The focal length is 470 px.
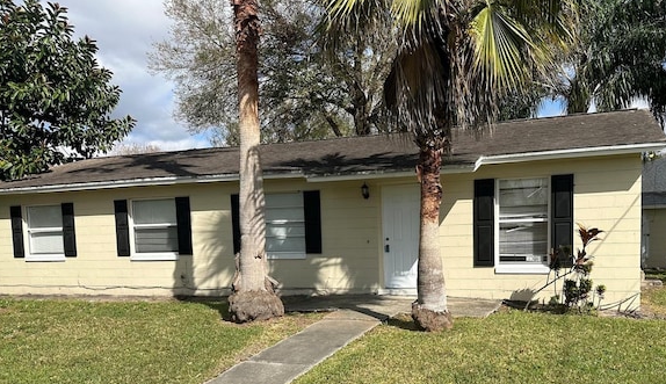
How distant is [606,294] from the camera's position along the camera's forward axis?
7.96 m

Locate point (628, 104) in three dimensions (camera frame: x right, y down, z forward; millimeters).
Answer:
(8245, -2429, 12914)

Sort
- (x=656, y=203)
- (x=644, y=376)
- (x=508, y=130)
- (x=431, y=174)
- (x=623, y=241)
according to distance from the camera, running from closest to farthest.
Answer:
(x=644, y=376), (x=431, y=174), (x=623, y=241), (x=508, y=130), (x=656, y=203)

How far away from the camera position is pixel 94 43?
49.0 feet

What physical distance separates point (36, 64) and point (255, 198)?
377 inches

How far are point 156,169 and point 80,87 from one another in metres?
4.87

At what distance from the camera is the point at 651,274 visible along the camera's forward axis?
12.9m

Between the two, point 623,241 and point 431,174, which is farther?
point 623,241

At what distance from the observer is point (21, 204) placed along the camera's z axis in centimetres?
1205

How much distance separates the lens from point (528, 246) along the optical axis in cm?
850

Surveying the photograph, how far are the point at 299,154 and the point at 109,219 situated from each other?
4.74 m

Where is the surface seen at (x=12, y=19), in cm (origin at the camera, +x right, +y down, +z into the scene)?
(-877, -473, 1314)

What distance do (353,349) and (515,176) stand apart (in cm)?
448

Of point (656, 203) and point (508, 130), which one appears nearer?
point (508, 130)

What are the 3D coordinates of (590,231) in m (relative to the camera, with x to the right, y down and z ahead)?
(4.07, 0.62, 7.36)

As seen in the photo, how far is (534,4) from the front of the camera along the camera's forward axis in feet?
20.8

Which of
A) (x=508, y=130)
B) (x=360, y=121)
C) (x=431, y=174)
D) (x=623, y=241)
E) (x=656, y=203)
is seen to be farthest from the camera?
(x=360, y=121)

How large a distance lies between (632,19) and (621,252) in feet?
25.6

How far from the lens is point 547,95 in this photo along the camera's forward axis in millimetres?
15982

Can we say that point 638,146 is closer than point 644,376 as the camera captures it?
No

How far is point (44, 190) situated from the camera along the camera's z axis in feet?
37.1

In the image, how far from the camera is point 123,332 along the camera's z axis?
776 cm

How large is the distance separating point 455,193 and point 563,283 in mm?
2442
